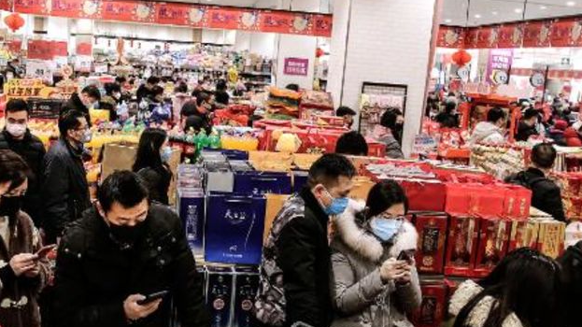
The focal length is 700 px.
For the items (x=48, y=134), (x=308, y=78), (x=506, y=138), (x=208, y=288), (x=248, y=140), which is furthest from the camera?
(x=308, y=78)

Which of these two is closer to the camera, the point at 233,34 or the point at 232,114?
the point at 232,114

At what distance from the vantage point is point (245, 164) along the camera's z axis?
5102mm

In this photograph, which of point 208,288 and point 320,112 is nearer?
point 208,288

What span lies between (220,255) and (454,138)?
7.36 metres

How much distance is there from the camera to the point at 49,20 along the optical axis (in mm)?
31505

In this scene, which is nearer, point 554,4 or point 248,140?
point 248,140

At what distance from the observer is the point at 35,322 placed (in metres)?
3.45

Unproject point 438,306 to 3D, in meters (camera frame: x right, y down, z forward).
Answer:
(0.92, 0.90, 4.42)

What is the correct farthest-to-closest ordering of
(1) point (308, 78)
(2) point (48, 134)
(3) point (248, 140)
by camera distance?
(1) point (308, 78)
(2) point (48, 134)
(3) point (248, 140)

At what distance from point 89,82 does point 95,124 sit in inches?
233

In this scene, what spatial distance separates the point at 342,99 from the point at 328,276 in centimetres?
713

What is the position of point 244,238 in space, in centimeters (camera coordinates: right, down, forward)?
(-30, 48, 443)

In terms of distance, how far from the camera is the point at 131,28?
37629mm

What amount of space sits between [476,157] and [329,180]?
6.10 meters

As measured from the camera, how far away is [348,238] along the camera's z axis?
11.4 ft

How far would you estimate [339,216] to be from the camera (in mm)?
3539

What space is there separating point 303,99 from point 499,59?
14513 mm

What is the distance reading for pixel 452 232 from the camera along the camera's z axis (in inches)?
179

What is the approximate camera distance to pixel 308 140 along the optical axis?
22.6ft

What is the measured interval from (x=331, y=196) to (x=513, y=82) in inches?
1099

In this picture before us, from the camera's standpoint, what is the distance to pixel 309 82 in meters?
19.8

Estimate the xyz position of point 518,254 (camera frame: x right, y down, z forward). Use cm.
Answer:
(86, 35, 269)
